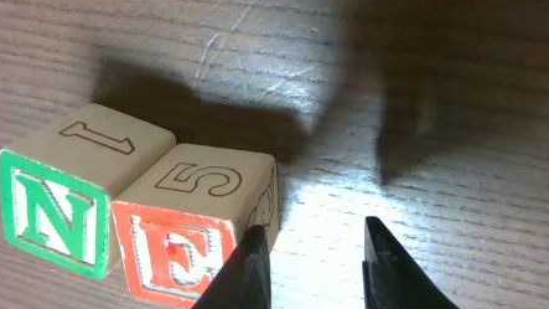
left/right + up/down from the tool axis to the cube located at x=67, y=168
Use centimetres. A rough figure will do. Don't use digits.
Left: five centimetres, up: two centimetres
